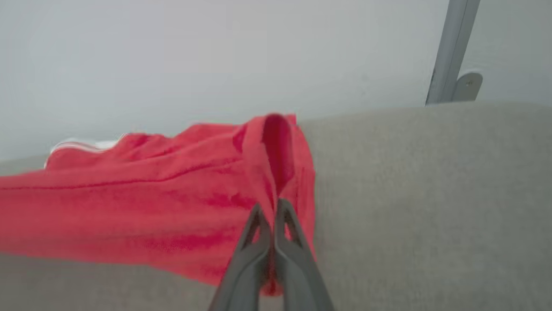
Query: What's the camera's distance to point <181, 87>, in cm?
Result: About 48.6cm.
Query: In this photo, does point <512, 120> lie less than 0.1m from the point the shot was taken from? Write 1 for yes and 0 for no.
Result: 0
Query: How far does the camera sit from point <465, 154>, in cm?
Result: About 26.3cm.
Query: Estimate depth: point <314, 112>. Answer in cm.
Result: About 51.5cm.
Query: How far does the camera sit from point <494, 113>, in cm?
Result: About 30.1cm.
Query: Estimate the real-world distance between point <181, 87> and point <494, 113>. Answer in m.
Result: About 0.465m.
